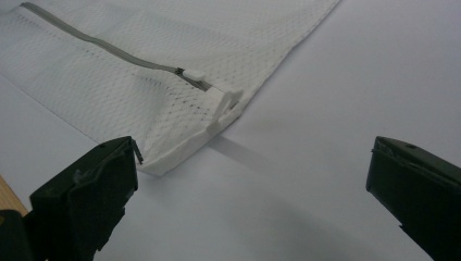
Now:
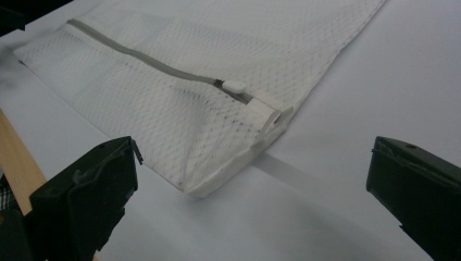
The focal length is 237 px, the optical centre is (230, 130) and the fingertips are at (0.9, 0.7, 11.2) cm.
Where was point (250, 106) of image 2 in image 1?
[208, 92]
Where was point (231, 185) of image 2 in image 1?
[187, 164]
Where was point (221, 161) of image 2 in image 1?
[177, 140]
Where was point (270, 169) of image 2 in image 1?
[225, 150]
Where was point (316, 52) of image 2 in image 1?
[271, 47]
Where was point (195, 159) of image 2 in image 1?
[152, 138]
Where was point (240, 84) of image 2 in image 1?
[200, 72]
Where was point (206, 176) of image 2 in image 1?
[162, 153]
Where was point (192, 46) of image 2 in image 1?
[157, 37]
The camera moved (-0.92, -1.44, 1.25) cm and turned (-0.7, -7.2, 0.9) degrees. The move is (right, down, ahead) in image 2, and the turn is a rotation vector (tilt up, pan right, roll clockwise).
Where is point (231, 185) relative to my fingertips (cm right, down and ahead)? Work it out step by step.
In image 1: (187, 164)
Lens distortion: small
Without the rotation = (187, 164) rotated by (0.7, 7.2, -0.9) degrees = (218, 161)
Shift in y = 161 - 185 = -24 px
Pixels from centre = 161 - 130 = 31 px
Depth = (focal length * move down - pixels from centre * move ahead) / shift = (237 * (-1.44) - 31 * 1.25) / (-24) = (-341.28 - 38.75) / (-24) = -380.03 / (-24) = 15.8 cm
Right of the camera = (x - centre x) * depth / focal length = (231 - 230) * 15.8 / 237 = 0.1 cm
Down from the camera = (y - centre y) * depth / focal length = (185 - 130) * 15.8 / 237 = 3.7 cm
From the fingertips = (right, down, depth) - fingertips = (0.1, 3.7, 15.8) - (0.9, 0.7, 11.2) = (-0.8, 3.0, 4.6) cm
Is that point where the fingertips would close? no
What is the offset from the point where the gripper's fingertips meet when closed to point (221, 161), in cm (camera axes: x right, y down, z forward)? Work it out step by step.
In image 1: (177, 140)
Lens distortion: small
Without the rotation = (177, 140) rotated by (0.7, 7.2, -0.9) degrees = (208, 138)
Shift in y = 138 - 161 = -23 px
Pixels from centre = 138 - 130 = 8 px
Depth = (focal length * move down - pixels from centre * move ahead) / shift = (237 * (-1.44) - 8 * 1.25) / (-23) = (-341.28 - 10) / (-23) = -351.28 / (-23) = 15.3 cm
Right of the camera = (x - centre x) * depth / focal length = (221 - 230) * 15.3 / 237 = -0.6 cm
Down from the camera = (y - centre y) * depth / focal length = (161 - 130) * 15.3 / 237 = 2.0 cm
From the fingertips = (right, down, depth) - fingertips = (-0.6, 2.0, 15.3) - (0.9, 0.7, 11.2) = (-1.5, 1.3, 4.1) cm
Is that point where the fingertips would close? no
